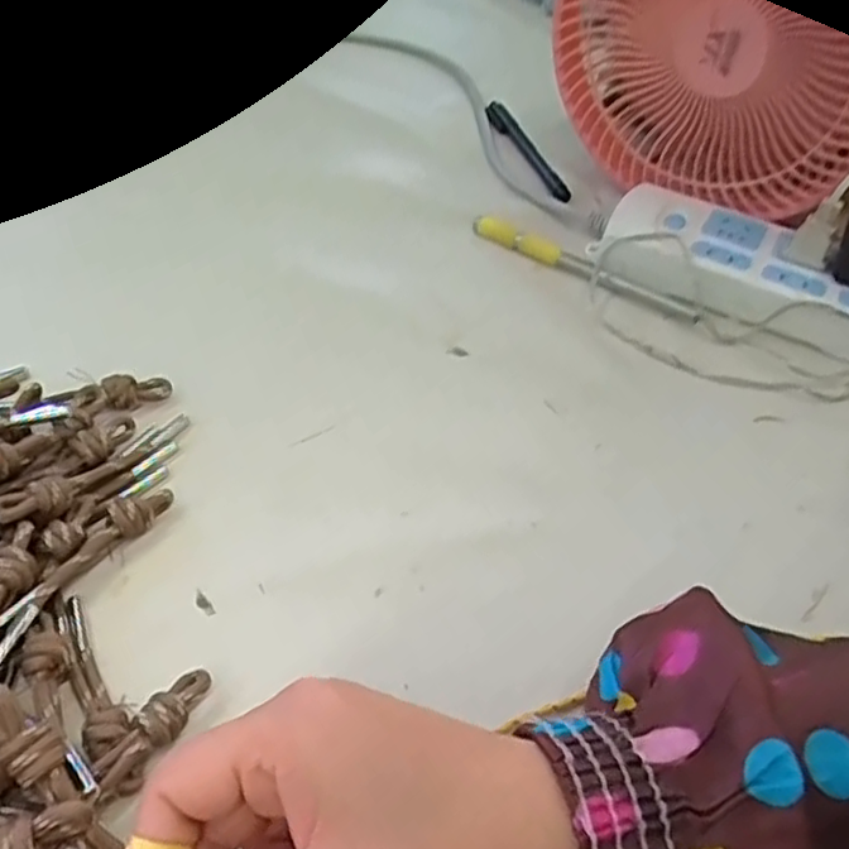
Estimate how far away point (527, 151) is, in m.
0.588
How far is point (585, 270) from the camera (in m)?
0.484
